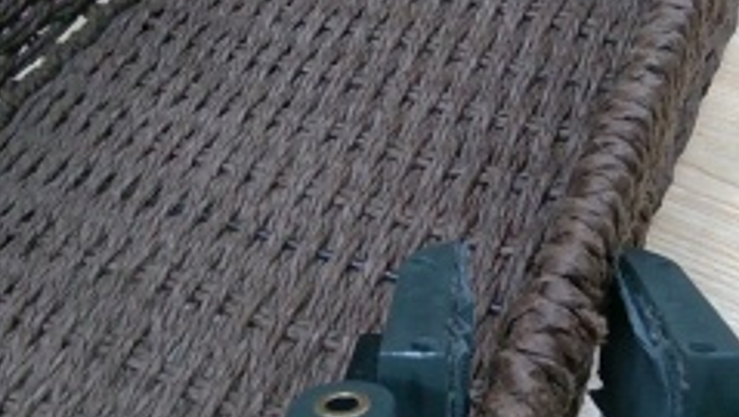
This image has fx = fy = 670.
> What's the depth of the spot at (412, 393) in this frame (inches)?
The camera is 2.9in from the spot at (412, 393).
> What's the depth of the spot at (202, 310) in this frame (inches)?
The camera is 8.2in from the spot at (202, 310).
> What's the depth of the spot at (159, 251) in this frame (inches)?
The camera is 8.8in from the spot at (159, 251).
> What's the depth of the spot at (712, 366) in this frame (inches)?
The camera is 2.6in from the spot at (712, 366).
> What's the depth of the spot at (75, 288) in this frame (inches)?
The camera is 8.8in from the spot at (75, 288).
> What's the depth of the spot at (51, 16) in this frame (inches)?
The camera is 11.2in from the spot at (51, 16).
